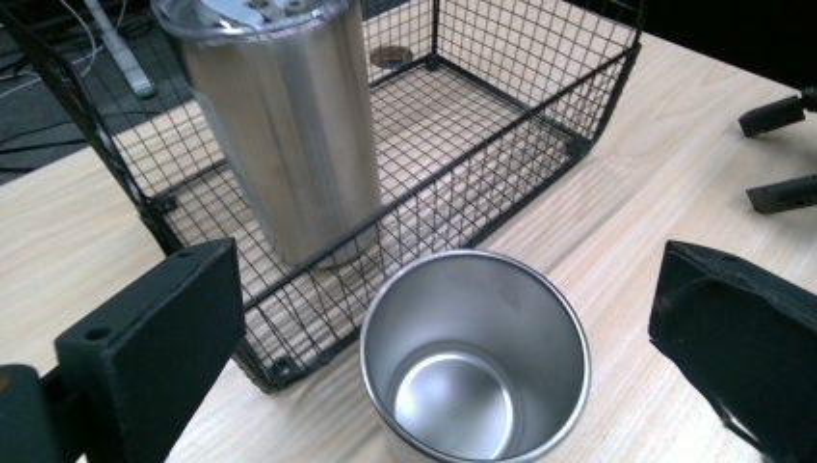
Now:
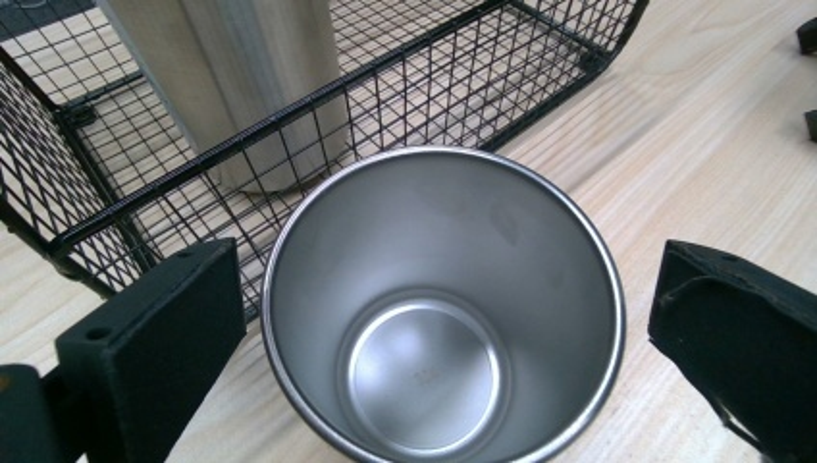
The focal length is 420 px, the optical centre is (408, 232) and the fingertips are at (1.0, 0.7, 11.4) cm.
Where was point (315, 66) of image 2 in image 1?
[366, 180]
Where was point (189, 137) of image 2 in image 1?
[261, 219]
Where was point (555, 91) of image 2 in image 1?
[547, 175]
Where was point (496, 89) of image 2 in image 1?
[501, 177]
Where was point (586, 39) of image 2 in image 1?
[570, 129]
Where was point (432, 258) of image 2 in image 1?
[461, 323]
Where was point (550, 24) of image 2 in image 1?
[541, 118]
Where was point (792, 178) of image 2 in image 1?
[741, 242]
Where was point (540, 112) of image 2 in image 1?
[535, 193]
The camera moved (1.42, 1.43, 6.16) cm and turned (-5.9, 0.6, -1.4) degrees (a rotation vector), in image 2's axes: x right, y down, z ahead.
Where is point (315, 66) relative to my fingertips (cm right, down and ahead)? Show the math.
In image 1: (366, 180)
Lens distortion: small
With the camera's turn undone = (366, 180) rotated by (5.9, -0.6, 1.4) degrees = (363, 134)
Disparity in y = 134 - 66 = 68 px
Pixels from centre = 134 - 232 = -98 px
Depth = (focal length * move down - pixels from centre * move ahead) / disparity = (420 * 1.43 - (-98) * 6.16) / 68 = (600.6 - (-603.68)) / 68 = 1204.28 / 68 = 17.7 cm
Right of the camera = (x - centre x) * depth / focal length = (315 - 408) * 17.7 / 420 = -3.9 cm
Down from the camera = (y - centre y) * depth / focal length = (66 - 232) * 17.7 / 420 = -7.0 cm
Offset = (right, down, depth) - fingertips = (-3.9, -7.0, 17.7) - (1.0, 0.7, 11.4) = (-4.9, -7.7, 6.3) cm
Between the fingers? no
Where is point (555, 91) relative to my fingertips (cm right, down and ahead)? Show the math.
In image 1: (547, 175)
Lens distortion: small
With the camera's turn undone = (547, 175) rotated by (5.9, -0.6, 1.4) degrees = (547, 134)
Disparity in y = 134 - 91 = 43 px
Pixels from centre = 134 - 232 = -98 px
Depth = (focal length * move down - pixels from centre * move ahead) / disparity = (420 * 1.43 - (-98) * 6.16) / 43 = (600.6 - (-603.68)) / 43 = 1204.28 / 43 = 28.0 cm
Right of the camera = (x - centre x) * depth / focal length = (555 - 408) * 28.0 / 420 = 9.8 cm
Down from the camera = (y - centre y) * depth / focal length = (91 - 232) * 28.0 / 420 = -9.4 cm
Offset = (right, down, depth) - fingertips = (9.8, -9.4, 28.0) - (1.0, 0.7, 11.4) = (8.8, -10.1, 16.6) cm
Between the fingers? no
